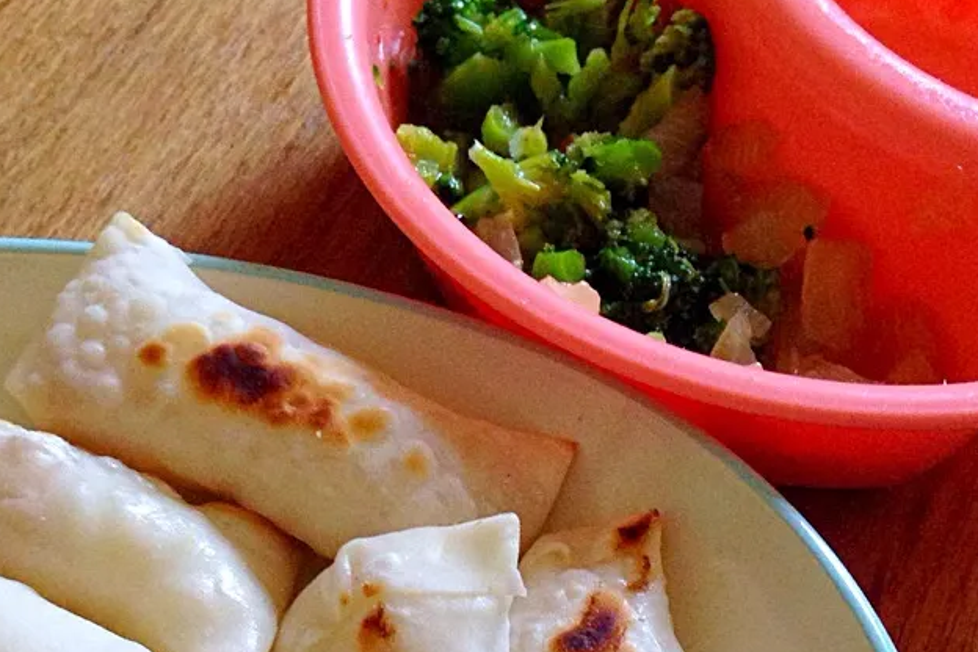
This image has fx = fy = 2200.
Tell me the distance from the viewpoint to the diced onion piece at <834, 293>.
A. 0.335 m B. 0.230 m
A
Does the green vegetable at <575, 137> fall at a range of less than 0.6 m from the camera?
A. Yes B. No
A
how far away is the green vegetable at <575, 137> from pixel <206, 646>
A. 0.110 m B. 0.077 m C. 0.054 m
A
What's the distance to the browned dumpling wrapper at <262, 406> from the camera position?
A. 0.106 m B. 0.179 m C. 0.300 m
C
